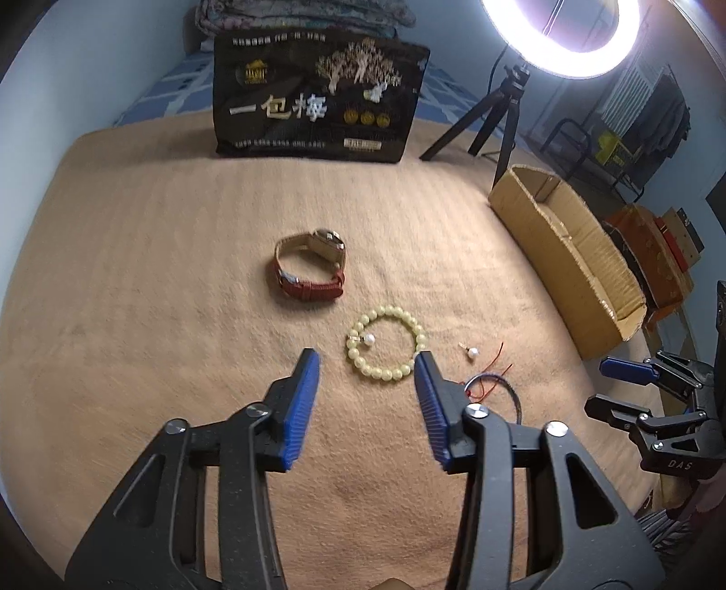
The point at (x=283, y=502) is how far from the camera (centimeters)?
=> 13cm
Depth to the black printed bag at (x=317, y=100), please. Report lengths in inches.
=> 10in
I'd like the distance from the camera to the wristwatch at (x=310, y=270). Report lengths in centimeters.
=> 23cm
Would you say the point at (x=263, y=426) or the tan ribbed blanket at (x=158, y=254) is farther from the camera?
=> the tan ribbed blanket at (x=158, y=254)
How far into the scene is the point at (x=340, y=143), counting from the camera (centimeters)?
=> 31cm
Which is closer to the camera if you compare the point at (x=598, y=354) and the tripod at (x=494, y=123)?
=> the point at (x=598, y=354)
